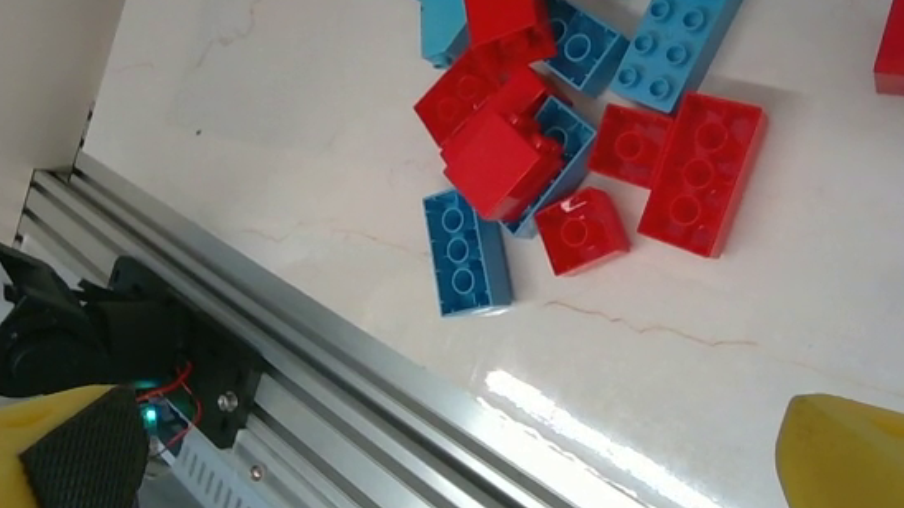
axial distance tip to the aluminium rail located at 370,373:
22.6 cm
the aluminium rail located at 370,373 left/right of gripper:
left
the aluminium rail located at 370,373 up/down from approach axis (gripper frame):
down by 19.9 cm
